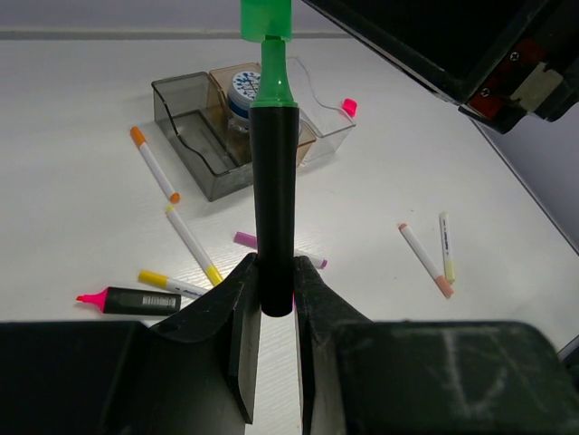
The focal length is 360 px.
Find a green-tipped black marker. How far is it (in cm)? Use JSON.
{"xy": [266, 18], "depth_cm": 10.7}
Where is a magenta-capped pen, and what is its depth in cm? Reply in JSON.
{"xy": [244, 239], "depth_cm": 44.2}
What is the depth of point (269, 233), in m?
0.123
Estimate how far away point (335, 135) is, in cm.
52.1
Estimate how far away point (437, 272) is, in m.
0.520
